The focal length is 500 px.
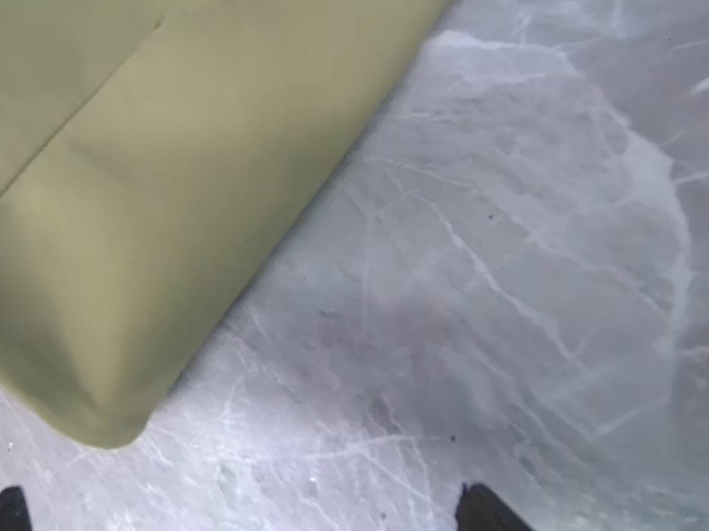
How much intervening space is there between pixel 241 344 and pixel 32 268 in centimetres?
6.7

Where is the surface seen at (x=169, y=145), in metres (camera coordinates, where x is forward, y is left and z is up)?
(0.142, 0.057, 0.035)

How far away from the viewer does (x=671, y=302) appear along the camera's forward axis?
0.145 m

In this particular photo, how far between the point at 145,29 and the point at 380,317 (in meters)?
0.108

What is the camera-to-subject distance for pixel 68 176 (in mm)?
132

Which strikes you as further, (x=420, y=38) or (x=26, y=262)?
(x=420, y=38)

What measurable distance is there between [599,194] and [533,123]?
0.024m

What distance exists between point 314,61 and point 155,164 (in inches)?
2.24

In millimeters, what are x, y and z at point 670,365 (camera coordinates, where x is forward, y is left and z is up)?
(145, -75, -22)

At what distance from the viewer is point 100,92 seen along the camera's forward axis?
134mm

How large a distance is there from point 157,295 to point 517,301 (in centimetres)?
10.3

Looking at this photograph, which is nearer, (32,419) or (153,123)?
(153,123)

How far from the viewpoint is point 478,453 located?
147mm

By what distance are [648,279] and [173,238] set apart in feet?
0.421

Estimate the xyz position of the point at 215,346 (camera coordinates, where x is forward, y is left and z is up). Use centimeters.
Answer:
(15.5, 4.5, -2.4)

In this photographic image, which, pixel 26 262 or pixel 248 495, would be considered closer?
pixel 26 262

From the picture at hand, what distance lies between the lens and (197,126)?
0.472ft

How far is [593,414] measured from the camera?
14.5 cm

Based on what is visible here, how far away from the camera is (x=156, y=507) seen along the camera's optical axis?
154 mm

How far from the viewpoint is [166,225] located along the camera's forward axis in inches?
5.68

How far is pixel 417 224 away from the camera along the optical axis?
151 millimetres
